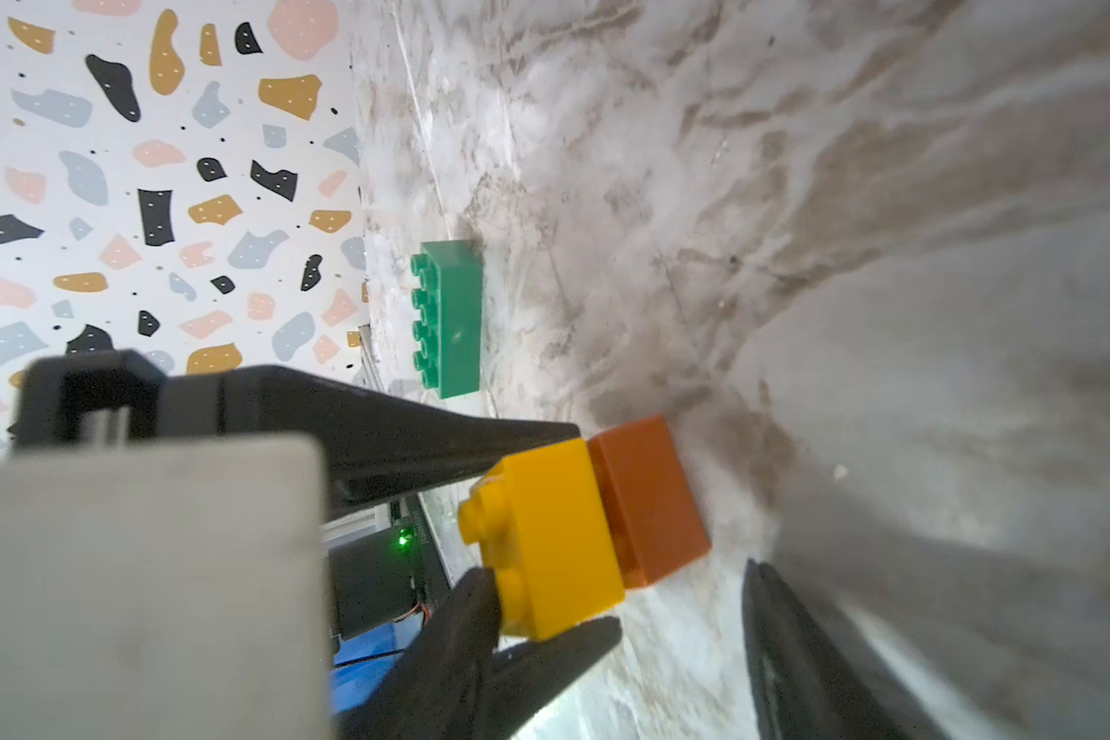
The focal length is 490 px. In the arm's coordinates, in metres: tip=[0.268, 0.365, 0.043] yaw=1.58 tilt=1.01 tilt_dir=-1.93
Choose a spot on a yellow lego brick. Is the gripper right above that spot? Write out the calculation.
Yellow lego brick: at (532, 511)
Spot straight below the gripper: (702, 553)
Offset right in the image ≈ -0.016 m
Offset up in the image ≈ 0.011 m
Image right, in the arm's axes = (cos(yaw), sin(yaw)) = (cos(1.58), sin(1.58)) = (-0.009, 1.000)
Image up, in the arm's axes = (-sin(yaw), cos(yaw)) = (-1.000, -0.009)
Move = offset right × image right + offset up × image up = -0.016 × (-0.009, 1.000) + 0.011 × (-1.000, -0.009) = (-0.011, -0.016) m
Goal = tip + move = (0.268, 0.365) + (-0.011, -0.016) = (0.257, 0.349) m
Length of the move = √((-0.011)² + (-0.016)²) = 0.019 m
Lined up (within 0.02 m)? 0.019 < 0.02, so yes
